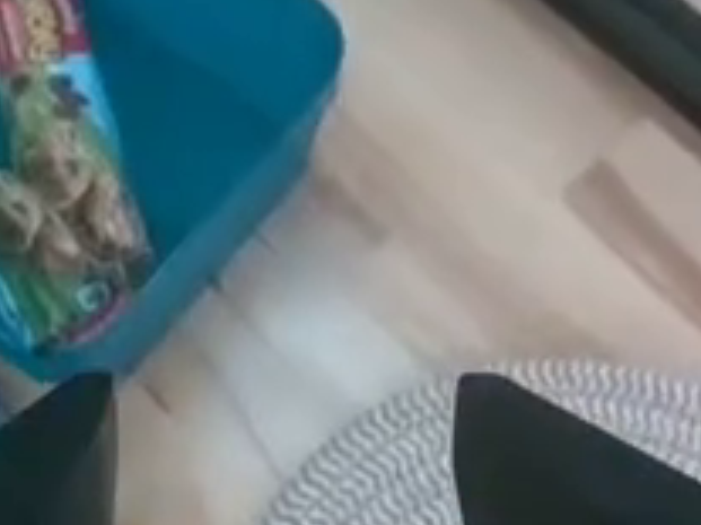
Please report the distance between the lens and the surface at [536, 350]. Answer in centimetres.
Looks like 33.7 cm.
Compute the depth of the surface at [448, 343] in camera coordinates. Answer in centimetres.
It's roughly 33.6 cm from the lens.
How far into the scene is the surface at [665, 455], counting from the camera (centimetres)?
32.0 cm.
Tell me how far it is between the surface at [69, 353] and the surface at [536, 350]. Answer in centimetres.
They're about 14.0 cm apart.
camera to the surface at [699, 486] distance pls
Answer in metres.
Roughly 0.085 m from the viewpoint.
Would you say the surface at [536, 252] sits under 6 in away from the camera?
No.
